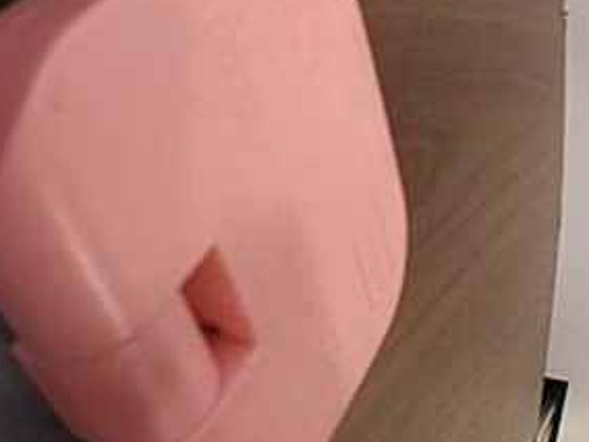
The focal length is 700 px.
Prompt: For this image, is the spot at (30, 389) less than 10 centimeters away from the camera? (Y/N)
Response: Y

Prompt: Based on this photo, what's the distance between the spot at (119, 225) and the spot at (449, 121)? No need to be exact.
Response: Approximately 21 centimeters

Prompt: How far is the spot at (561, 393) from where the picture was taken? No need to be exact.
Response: Approximately 57 centimeters

